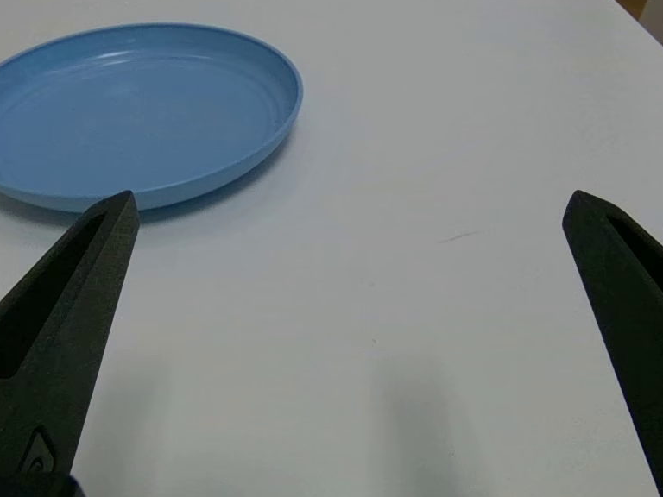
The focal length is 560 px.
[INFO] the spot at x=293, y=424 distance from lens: 7 inches.
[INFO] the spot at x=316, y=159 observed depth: 12 inches.
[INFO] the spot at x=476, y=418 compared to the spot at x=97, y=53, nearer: The spot at x=476, y=418.
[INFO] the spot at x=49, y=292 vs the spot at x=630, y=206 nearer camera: The spot at x=49, y=292.
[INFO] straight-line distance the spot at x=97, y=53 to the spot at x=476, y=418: 13 inches.
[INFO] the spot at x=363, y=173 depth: 12 inches.
